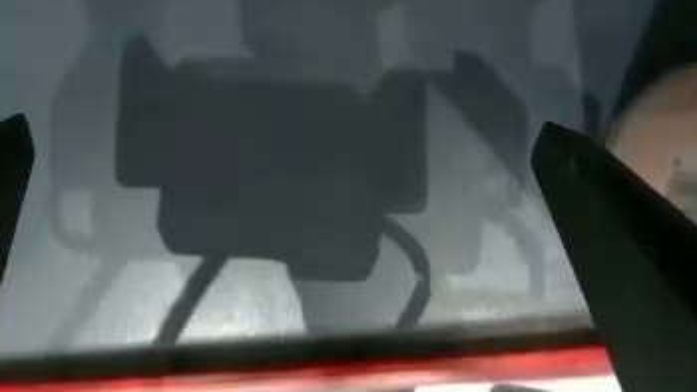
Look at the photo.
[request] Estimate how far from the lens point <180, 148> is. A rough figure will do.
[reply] approximately 18 cm
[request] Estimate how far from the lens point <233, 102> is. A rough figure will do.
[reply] approximately 19 cm
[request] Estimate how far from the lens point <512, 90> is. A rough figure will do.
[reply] approximately 19 cm
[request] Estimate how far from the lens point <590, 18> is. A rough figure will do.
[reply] approximately 20 cm
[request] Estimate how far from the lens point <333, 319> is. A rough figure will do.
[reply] approximately 19 cm
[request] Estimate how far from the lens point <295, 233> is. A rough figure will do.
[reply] approximately 19 cm
